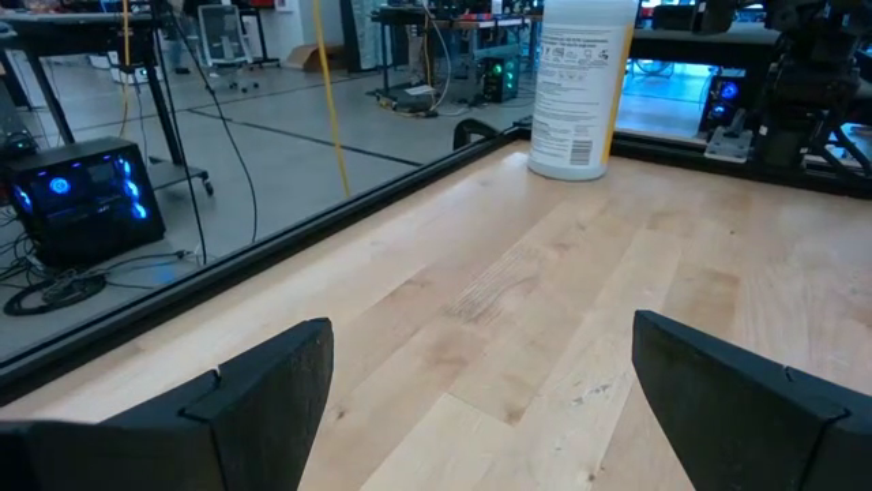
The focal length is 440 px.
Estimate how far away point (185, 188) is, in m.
2.703
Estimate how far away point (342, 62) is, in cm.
585.4
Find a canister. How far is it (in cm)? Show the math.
Pixel: (583, 83)
Endpoints: (536, 83), (620, 92)
Span in the image = √((620 - 536)² + (92 - 83)²) = 84 px
Actual span ≈ 10.1 cm
Depth = focal length · actual span / span in the image = 440 · 10.1 / 84 = 52.9 cm
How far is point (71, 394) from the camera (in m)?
0.262
